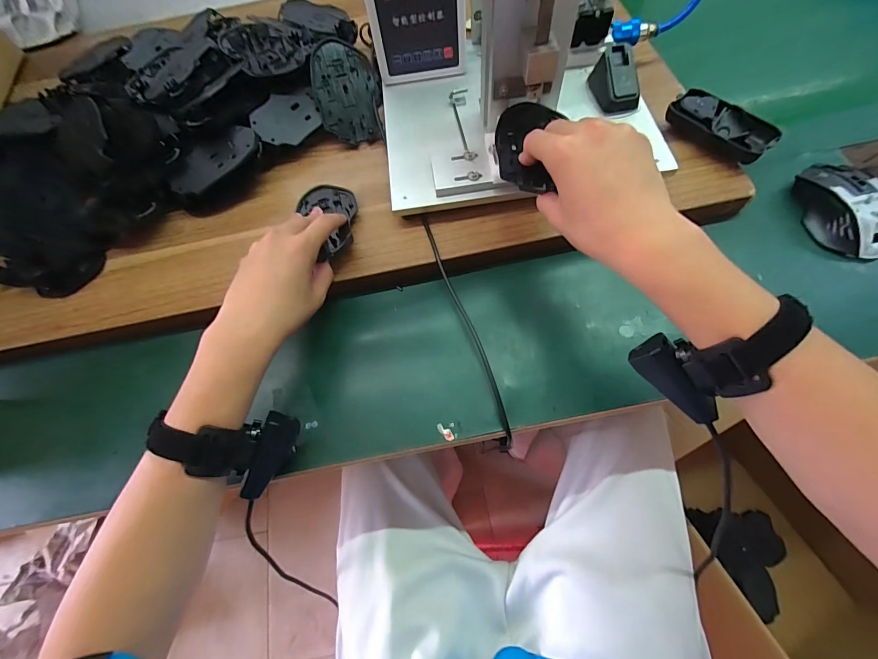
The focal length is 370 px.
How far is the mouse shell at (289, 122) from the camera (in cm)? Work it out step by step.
Edges: (249, 119), (321, 119)
Physical size ≈ 8.8 cm
Apparent size = 321 − 249 = 72 px
Distance = focal length × physical size / apparent size = 370 × 8.8 / 72 = 45.2 cm
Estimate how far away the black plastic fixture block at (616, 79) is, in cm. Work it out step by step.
Edges: (612, 43), (612, 115)
Physical size ≈ 8.1 cm
Apparent size = 115 − 43 = 72 px
Distance = focal length × physical size / apparent size = 370 × 8.1 / 72 = 41.6 cm
